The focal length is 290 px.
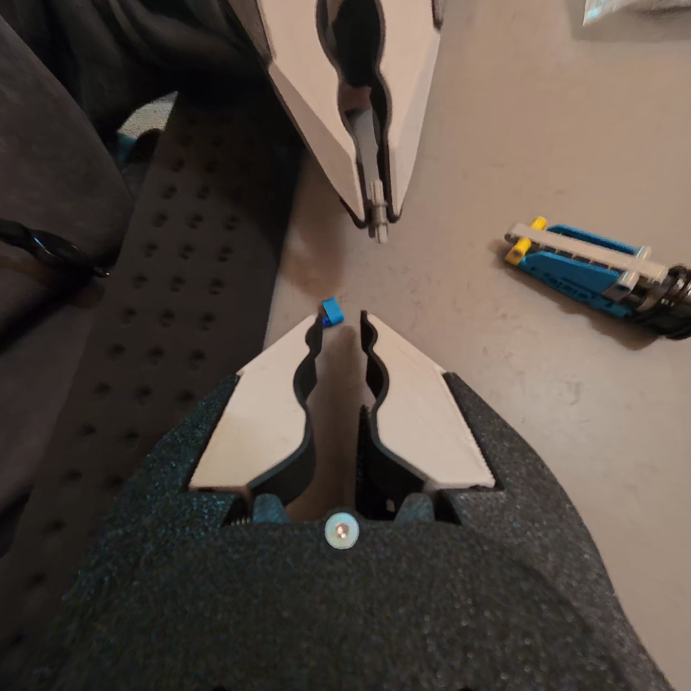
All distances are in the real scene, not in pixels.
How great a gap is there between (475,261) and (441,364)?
6.7cm

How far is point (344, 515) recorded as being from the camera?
0.060 metres

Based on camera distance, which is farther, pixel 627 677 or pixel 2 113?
pixel 2 113

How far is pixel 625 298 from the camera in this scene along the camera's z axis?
14.2cm

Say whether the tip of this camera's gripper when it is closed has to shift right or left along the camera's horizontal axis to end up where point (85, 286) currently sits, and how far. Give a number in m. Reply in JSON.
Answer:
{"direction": "left", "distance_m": 0.192}

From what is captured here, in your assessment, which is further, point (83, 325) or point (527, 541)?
point (83, 325)

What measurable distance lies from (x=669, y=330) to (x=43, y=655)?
22.4 cm

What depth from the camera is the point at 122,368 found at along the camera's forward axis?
155mm

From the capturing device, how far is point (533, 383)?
15.1 cm

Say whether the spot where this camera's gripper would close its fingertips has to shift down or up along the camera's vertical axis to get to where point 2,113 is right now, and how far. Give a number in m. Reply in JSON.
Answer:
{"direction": "up", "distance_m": 0.116}

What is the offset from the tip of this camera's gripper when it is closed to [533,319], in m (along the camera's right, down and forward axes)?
(0.105, 0.001, 0.008)

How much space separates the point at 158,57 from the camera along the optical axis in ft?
0.636

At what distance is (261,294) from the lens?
17.1cm

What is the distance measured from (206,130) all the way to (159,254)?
99 millimetres

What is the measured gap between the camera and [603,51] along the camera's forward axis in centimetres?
20.9

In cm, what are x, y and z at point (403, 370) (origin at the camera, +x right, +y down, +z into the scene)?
(1.9, 0.8, 9.5)

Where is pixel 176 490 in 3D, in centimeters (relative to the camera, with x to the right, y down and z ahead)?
(-3.6, 3.1, 6.2)

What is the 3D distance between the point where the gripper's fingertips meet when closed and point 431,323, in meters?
0.052

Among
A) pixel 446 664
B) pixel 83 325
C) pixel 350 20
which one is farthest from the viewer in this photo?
pixel 83 325

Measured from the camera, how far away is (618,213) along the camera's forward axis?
17.2 centimetres

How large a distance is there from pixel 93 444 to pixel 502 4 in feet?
1.382

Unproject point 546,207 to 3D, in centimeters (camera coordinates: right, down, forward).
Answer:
(12.4, -8.5, 17.9)

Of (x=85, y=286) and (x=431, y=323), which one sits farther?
(x=85, y=286)

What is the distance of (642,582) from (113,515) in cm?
19.6

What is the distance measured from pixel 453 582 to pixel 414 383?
0.171 feet

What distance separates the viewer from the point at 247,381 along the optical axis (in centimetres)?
9.1

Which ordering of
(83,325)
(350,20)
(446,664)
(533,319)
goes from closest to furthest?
(446,664), (350,20), (533,319), (83,325)
